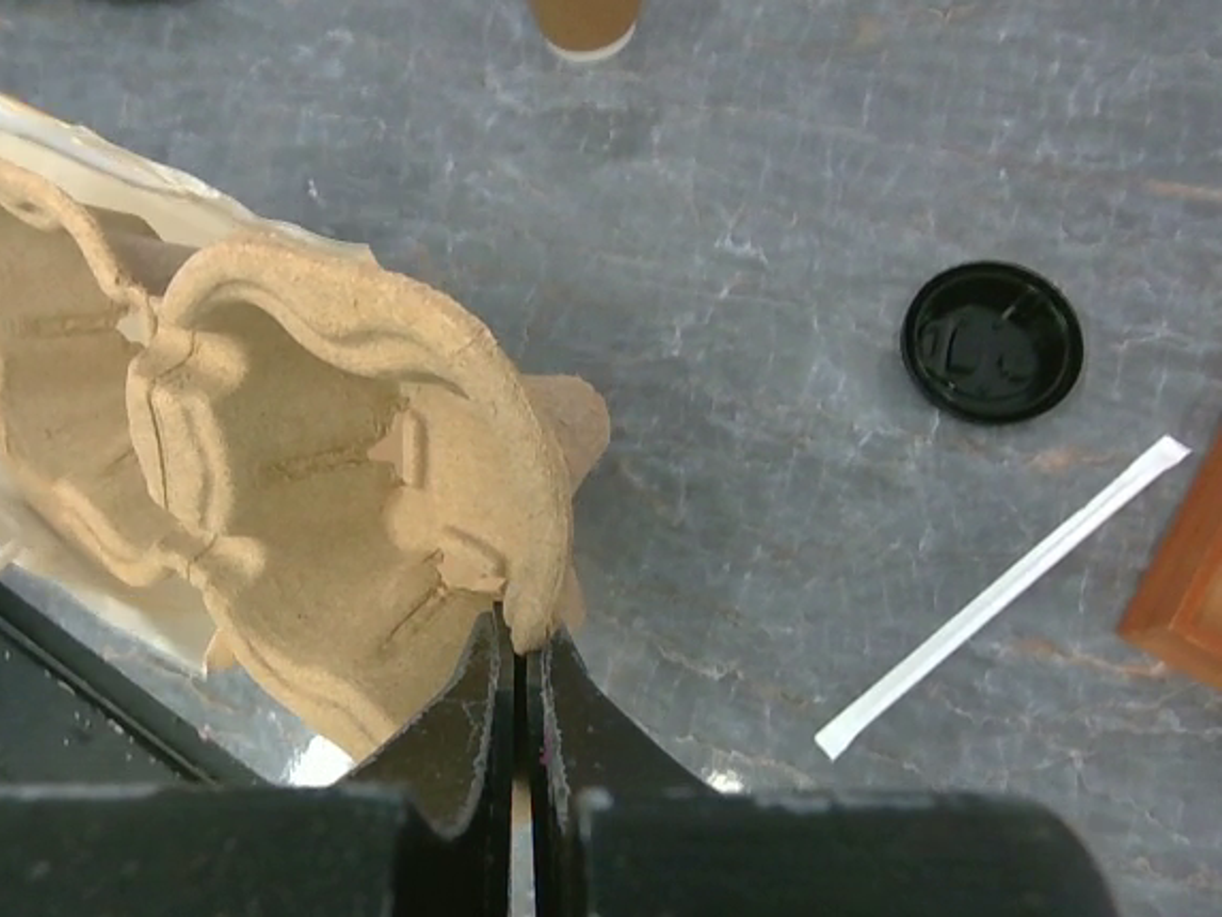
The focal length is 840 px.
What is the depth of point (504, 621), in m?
0.13
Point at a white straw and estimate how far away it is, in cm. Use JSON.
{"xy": [1167, 453], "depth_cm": 42.4}
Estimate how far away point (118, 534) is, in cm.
20.7
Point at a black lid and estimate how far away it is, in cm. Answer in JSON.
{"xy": [992, 346], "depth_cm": 44.7}
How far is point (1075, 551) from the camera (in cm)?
42.3
